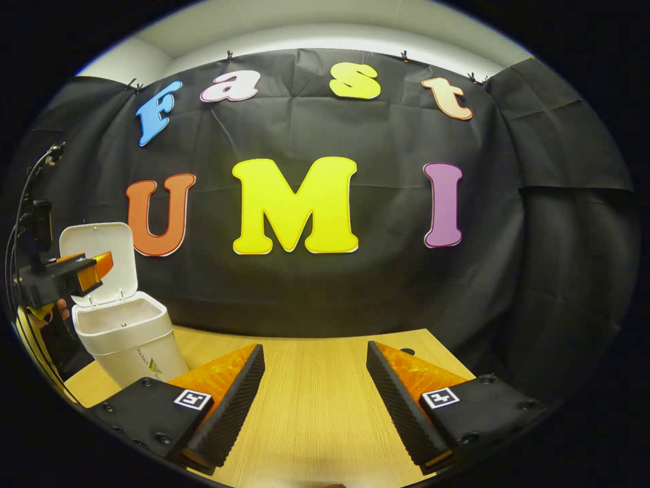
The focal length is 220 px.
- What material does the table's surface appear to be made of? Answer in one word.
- Wood
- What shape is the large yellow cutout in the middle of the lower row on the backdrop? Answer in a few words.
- The letter M
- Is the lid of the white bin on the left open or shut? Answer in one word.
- Open
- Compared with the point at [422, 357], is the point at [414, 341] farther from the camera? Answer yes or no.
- yes
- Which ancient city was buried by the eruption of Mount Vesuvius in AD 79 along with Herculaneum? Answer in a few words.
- Pompeii
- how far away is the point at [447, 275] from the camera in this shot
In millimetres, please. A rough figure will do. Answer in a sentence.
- The point at [447, 275] is at a depth of 658 mm.
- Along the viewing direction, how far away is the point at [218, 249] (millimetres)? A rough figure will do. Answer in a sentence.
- Along the camera's viewing axis, the point at [218, 249] is 605 mm out.
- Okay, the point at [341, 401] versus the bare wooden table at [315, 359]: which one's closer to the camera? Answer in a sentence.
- Between the point at [341, 401] and the bare wooden table at [315, 359], the lens is nearest to the point at [341, 401].
